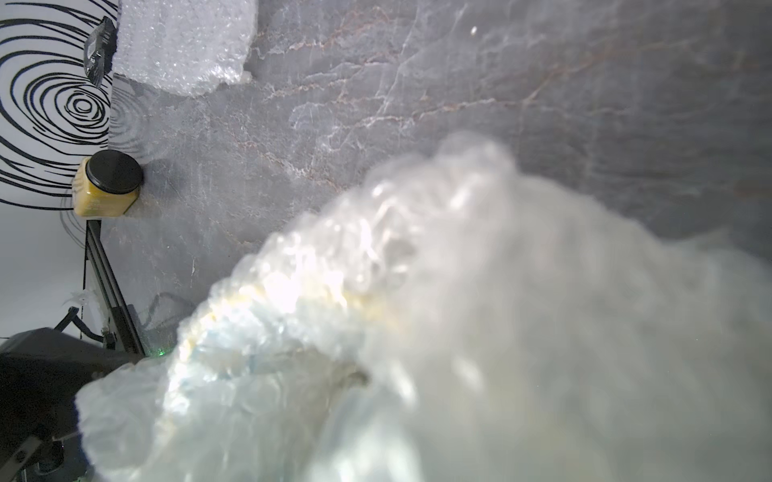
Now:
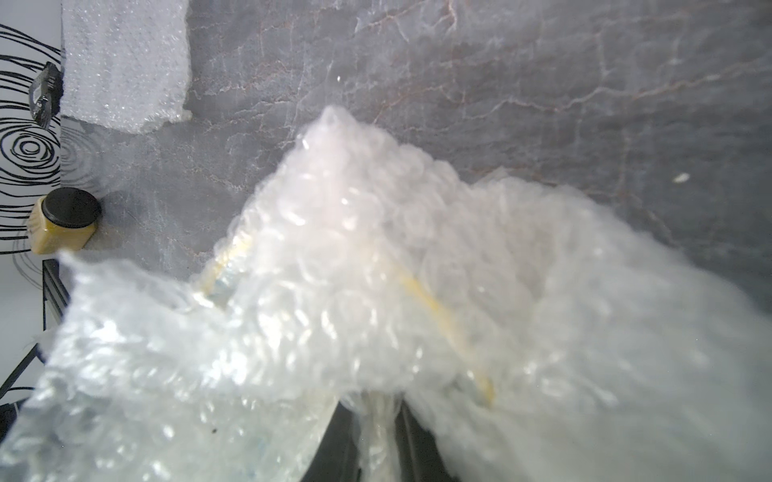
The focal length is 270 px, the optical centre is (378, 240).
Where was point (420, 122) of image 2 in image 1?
[626, 101]
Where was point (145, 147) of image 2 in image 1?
[194, 113]
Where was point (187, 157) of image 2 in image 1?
[241, 128]
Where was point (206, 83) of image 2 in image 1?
[272, 39]
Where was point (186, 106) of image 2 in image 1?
[246, 66]
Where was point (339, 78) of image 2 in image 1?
[475, 30]
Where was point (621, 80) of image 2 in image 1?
out of view
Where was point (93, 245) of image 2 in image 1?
[133, 212]
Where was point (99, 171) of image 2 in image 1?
[144, 136]
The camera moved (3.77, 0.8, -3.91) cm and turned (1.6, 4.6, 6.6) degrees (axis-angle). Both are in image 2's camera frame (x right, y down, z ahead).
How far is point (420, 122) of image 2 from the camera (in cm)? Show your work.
Same point in image 1: (626, 101)
Lens distortion: small, but non-square pixels can throw off triangulation
Estimated depth ≈ 11.6 cm
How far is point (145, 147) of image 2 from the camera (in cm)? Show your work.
Same point in image 1: (194, 113)
Lens distortion: small, but non-square pixels can throw off triangulation
Estimated depth ≈ 25.1 cm
